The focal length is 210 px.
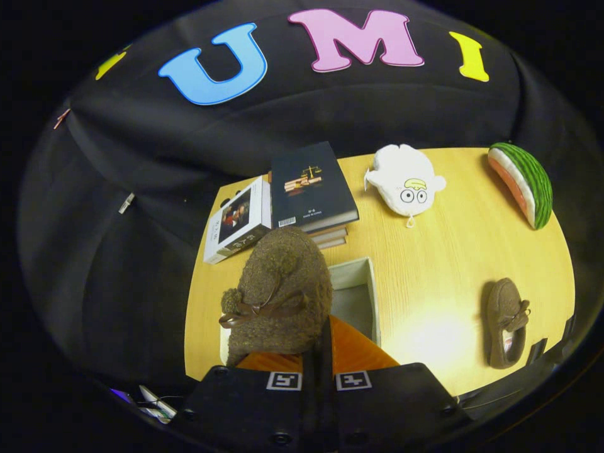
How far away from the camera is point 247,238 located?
47.9 centimetres

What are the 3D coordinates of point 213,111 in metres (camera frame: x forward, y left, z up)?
(0.540, 0.304, 0.442)

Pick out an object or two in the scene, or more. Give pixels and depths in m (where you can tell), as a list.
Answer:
- storage box (357, 296): 0.369 m
- worktop (445, 251): 0.370 m
- shoe (282, 292)

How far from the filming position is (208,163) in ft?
2.332

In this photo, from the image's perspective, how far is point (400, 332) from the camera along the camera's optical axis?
318 mm

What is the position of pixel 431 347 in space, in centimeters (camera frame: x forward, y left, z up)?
(27.3, -24.5, -26.9)

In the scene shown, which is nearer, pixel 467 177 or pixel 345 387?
pixel 345 387

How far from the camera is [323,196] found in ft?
1.353

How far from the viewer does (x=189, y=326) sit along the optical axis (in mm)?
488

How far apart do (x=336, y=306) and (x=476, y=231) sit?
15.07 inches

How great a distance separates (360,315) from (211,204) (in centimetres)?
84.1

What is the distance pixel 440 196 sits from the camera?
44.5cm

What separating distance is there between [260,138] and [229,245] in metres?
0.434

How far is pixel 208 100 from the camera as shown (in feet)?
1.634

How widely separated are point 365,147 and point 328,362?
0.761 meters

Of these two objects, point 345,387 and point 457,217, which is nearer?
point 345,387

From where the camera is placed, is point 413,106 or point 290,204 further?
point 413,106

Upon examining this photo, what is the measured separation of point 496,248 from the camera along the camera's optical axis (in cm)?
31.6
